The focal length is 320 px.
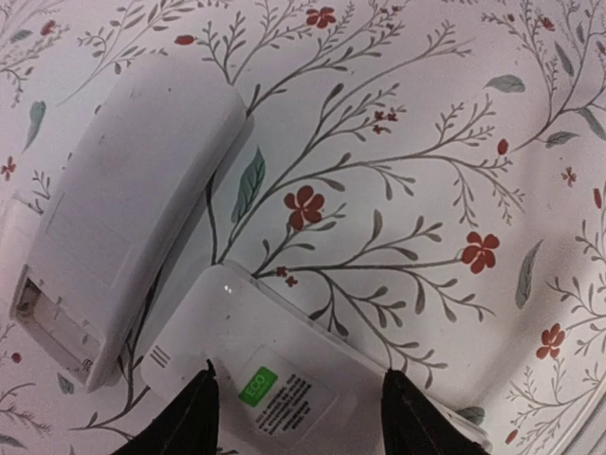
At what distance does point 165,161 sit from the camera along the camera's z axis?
0.327 feet

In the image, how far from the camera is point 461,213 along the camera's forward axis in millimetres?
119

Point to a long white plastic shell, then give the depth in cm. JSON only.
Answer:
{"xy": [132, 218], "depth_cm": 9.8}

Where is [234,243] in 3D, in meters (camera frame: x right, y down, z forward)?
(-0.025, 0.006, 0.116)

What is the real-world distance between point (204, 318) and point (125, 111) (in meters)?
0.079

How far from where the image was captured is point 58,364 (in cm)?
9.6

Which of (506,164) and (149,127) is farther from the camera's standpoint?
(506,164)

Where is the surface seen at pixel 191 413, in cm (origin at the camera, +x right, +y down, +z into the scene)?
(-2.8, 4.7, 6.9)

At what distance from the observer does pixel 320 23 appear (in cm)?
12.4

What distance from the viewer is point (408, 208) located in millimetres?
118

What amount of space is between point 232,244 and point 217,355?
0.133 feet

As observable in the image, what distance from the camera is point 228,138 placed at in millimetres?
108

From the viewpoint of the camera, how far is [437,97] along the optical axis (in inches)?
4.82

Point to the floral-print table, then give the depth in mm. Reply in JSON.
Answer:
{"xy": [427, 142], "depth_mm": 121}

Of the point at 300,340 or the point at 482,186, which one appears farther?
the point at 482,186

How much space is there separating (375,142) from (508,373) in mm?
116

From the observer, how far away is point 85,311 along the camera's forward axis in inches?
3.74

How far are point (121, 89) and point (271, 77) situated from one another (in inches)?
2.36
